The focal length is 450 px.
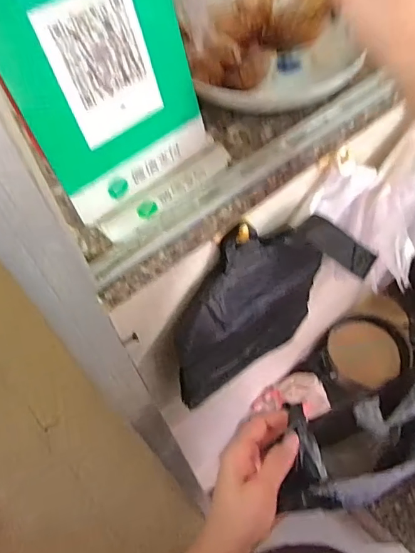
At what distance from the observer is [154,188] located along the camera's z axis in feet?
1.090

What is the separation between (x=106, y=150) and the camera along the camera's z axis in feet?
0.988

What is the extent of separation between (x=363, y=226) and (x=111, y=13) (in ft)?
1.336

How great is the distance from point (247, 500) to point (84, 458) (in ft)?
4.461

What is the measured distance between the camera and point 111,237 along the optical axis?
1.042 feet

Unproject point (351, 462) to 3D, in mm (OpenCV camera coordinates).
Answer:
(179, 233, 534)

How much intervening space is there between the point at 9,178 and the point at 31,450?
1.537 meters

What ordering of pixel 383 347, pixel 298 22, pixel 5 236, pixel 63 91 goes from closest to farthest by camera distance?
1. pixel 5 236
2. pixel 63 91
3. pixel 298 22
4. pixel 383 347

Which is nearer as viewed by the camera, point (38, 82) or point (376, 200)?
point (38, 82)

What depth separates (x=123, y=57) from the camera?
0.282 m

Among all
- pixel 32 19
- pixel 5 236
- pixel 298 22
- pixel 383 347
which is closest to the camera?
pixel 5 236

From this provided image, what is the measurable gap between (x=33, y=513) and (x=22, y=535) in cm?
6.7

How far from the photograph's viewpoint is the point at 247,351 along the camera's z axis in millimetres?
532

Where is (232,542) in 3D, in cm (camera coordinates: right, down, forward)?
(2.0, 20.8, 33.2)

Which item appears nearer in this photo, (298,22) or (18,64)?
(18,64)

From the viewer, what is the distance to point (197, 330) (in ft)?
1.521

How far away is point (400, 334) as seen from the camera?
3.165 ft

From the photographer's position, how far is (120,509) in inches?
60.34

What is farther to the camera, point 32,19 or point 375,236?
point 375,236

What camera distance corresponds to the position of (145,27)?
28.2cm

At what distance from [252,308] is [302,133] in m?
0.194

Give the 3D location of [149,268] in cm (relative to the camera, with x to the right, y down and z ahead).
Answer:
(-3.9, -0.4, 30.7)
